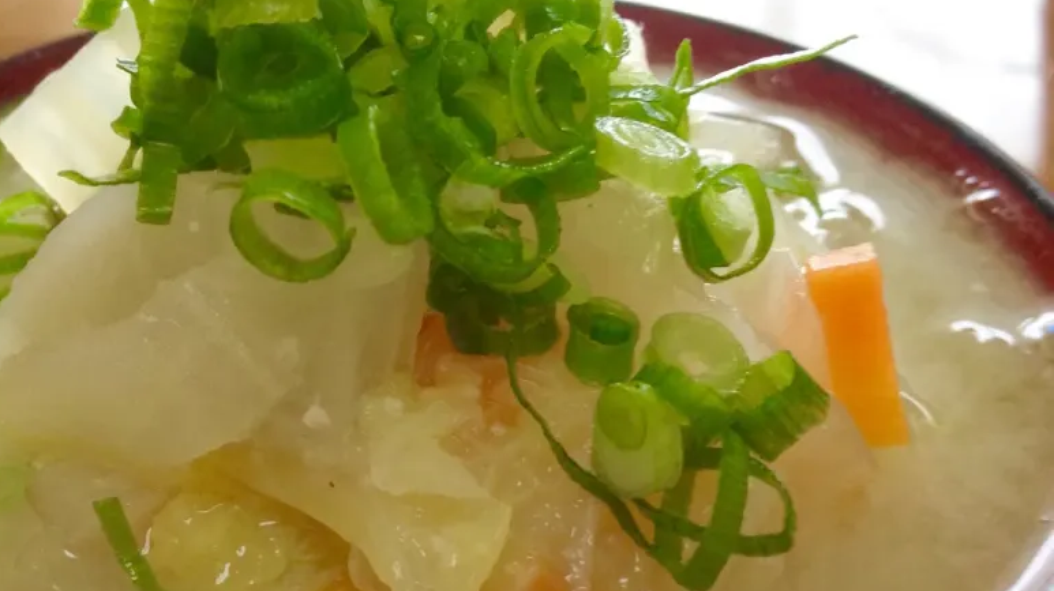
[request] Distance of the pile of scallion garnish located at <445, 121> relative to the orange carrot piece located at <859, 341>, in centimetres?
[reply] They're about 4.3 centimetres apart.
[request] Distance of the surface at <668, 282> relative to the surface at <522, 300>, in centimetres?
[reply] They're about 1.4 centimetres apart.
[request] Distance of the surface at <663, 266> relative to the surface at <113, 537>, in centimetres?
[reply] They're about 5.0 centimetres apart.
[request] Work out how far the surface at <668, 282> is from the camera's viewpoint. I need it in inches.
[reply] That's 7.3 inches.
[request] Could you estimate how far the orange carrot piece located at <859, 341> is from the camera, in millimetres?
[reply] 193 millimetres, roughly.
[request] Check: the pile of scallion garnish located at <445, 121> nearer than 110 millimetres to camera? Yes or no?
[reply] No.
